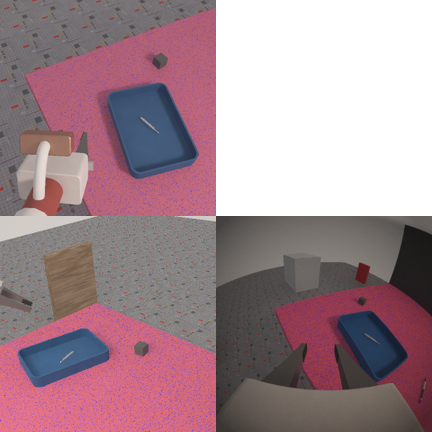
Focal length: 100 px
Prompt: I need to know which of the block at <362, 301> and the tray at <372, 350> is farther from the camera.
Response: block

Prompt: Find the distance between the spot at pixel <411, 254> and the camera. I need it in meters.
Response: 0.45

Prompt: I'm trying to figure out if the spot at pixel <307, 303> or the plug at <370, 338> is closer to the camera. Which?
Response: plug at <370, 338>

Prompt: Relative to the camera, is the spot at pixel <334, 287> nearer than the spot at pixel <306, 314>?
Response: nope

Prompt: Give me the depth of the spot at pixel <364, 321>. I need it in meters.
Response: 0.33

